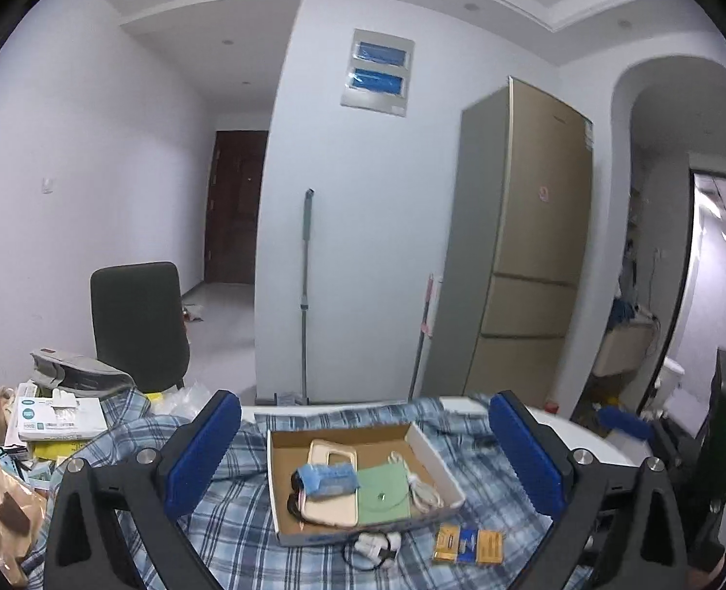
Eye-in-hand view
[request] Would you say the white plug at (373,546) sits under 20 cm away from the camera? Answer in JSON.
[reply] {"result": false}
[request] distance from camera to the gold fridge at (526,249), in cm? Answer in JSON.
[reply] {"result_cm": 103.7}
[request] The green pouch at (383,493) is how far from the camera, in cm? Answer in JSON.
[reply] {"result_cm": 32.6}
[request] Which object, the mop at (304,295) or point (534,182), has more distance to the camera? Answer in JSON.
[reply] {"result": "mop at (304,295)"}
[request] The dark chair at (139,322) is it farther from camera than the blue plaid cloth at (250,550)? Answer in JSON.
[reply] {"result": true}
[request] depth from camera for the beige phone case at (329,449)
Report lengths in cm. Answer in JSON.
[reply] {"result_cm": 41.5}
